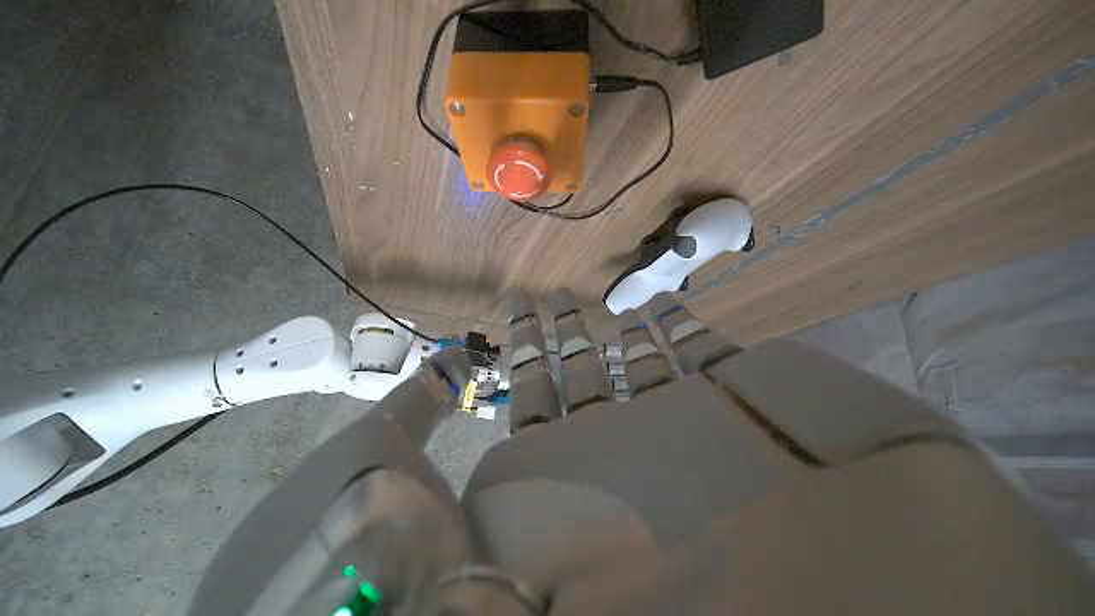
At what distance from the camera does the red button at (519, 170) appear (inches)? 8.7 inches
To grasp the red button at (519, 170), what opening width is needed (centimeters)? 3.6 centimeters
